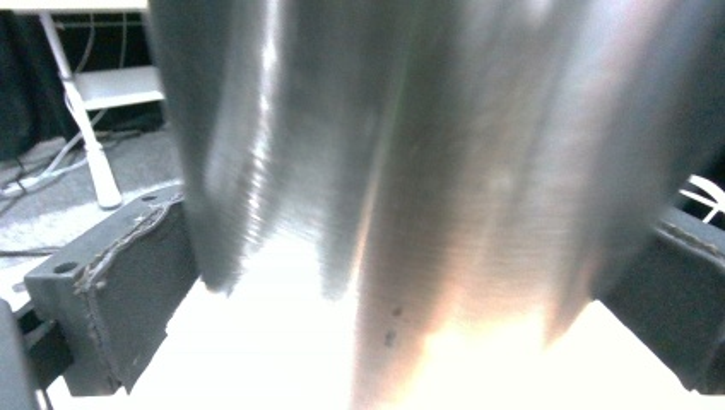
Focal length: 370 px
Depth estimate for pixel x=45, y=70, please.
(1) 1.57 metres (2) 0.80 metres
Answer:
1
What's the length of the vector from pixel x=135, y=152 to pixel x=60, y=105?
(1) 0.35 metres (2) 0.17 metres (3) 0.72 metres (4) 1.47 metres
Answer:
1
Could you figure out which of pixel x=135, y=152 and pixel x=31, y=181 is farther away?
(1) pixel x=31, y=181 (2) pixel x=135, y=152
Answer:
2
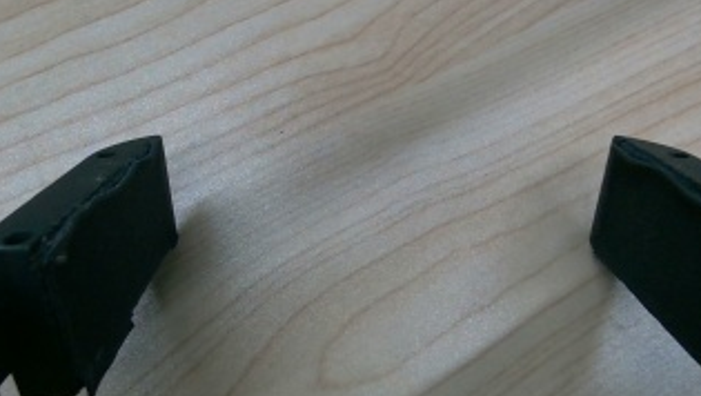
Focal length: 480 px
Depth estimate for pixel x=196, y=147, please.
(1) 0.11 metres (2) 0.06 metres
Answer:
1
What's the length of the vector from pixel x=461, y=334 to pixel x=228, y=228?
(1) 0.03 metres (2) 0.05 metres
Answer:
2
